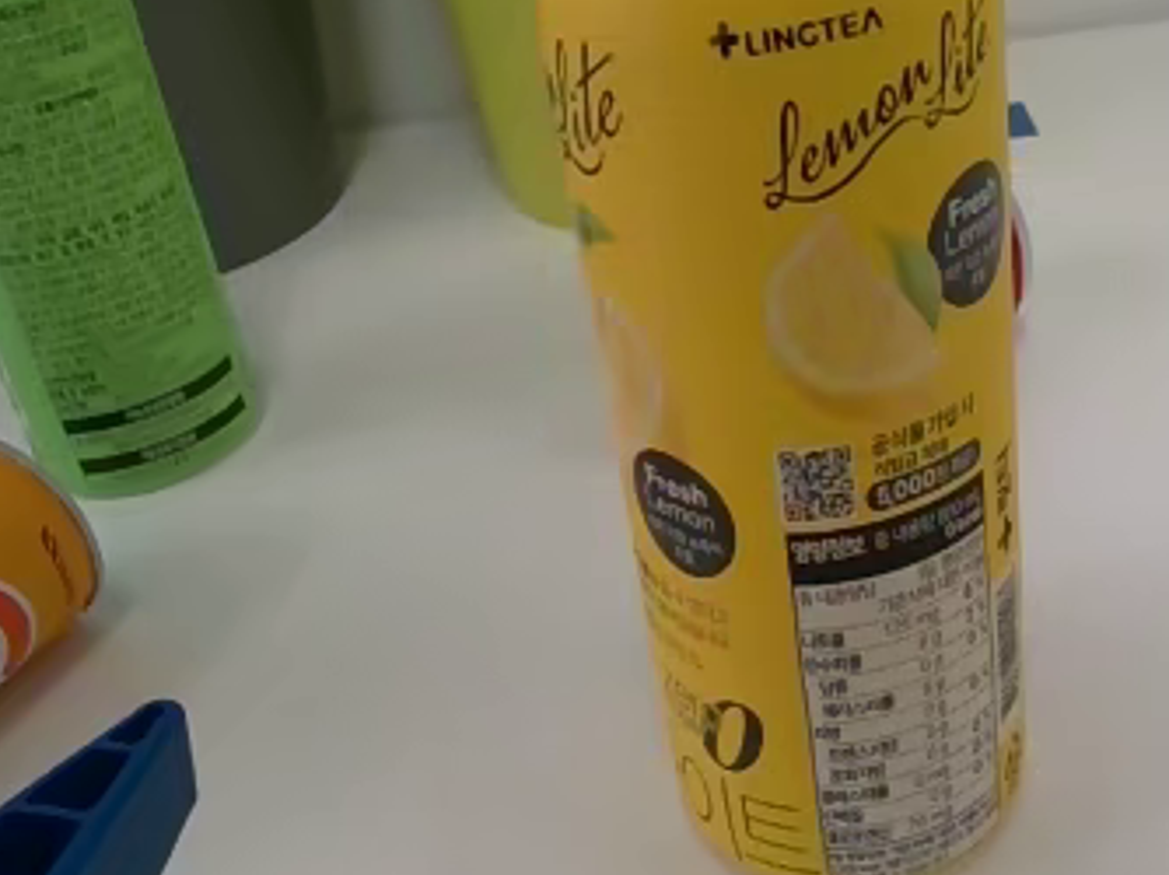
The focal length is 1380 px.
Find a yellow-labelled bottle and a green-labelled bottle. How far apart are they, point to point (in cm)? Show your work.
Yellow-labelled bottle: at (771, 33), depth ≈ 16.0 cm
Green-labelled bottle: at (1, 26), depth ≈ 31.9 cm
Gap across the image ≈ 17.5 cm
Depth gap = 31.9 - 16.0 = 15.9 cm
Straight-line distance = sqrt(gap across the image^2 + depth gap^2) = sqrt(17.5^2 + 15.9^2) = 23.6 cm
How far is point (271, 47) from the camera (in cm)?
50.7
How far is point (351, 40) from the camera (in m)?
0.618
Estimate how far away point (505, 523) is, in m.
0.348
